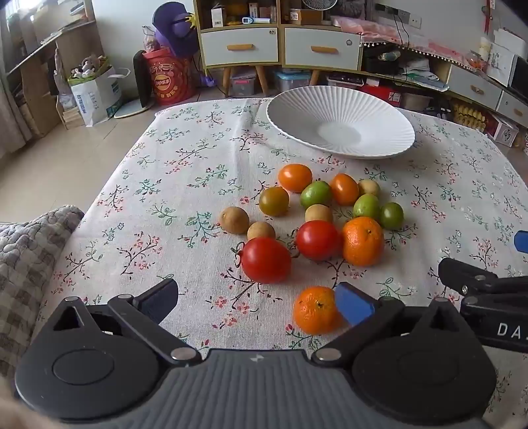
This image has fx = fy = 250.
**Question:** From this photo, how wide is the red tomato at [264, 259] (mm)?
**Answer:** 39

**Question:** Could you estimate how far the red tomato at [264, 259] is from the camera (mm)?
**Answer:** 182

